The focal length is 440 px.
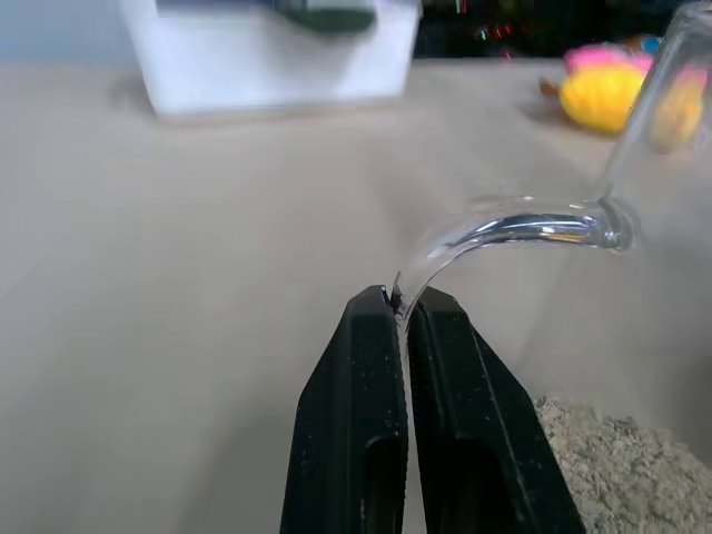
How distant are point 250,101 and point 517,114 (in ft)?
0.862

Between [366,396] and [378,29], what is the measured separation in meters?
0.404

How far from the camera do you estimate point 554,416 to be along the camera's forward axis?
15.9cm

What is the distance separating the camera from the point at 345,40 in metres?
0.383

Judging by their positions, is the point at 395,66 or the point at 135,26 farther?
the point at 395,66

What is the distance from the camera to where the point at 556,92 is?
1.420 ft

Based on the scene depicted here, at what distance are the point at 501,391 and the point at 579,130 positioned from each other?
42.2 cm

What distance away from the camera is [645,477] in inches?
5.56

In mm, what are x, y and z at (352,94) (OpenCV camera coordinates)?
(-4, -169, 421)

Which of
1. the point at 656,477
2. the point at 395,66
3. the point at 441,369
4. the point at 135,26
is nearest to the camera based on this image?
the point at 441,369

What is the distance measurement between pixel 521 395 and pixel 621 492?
107 mm

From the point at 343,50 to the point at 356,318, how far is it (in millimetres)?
374

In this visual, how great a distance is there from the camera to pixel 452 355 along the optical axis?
6.8 cm

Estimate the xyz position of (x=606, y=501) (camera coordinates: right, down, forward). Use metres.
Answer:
(0.078, 0.072, 0.135)

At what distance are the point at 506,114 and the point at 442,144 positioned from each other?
4.81 inches

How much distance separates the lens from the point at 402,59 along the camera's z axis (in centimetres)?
42.1

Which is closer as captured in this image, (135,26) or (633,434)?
(633,434)

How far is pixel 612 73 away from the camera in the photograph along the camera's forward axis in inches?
15.61

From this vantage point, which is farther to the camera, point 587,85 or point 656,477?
point 587,85

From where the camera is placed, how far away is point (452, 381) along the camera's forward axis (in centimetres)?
6.4

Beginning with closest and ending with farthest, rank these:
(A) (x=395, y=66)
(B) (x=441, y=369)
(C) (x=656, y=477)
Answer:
(B) (x=441, y=369)
(C) (x=656, y=477)
(A) (x=395, y=66)

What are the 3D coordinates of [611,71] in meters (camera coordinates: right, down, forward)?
(0.234, -0.183, 0.399)

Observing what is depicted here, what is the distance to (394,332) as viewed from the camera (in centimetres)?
7.3
